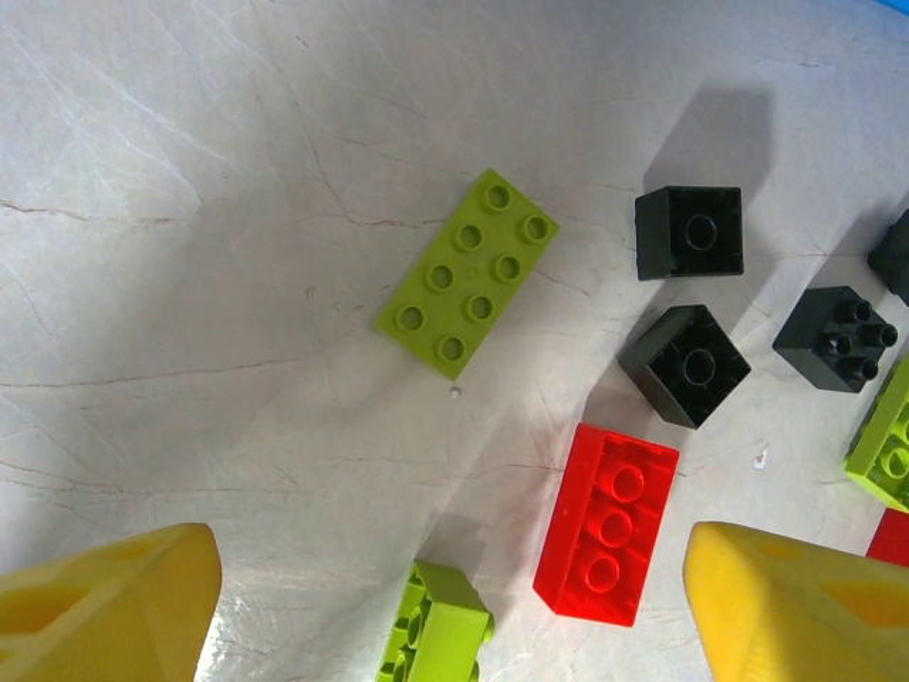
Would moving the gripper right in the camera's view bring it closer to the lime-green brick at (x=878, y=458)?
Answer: yes
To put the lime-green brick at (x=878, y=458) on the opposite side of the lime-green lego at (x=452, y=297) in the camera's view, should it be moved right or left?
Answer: left
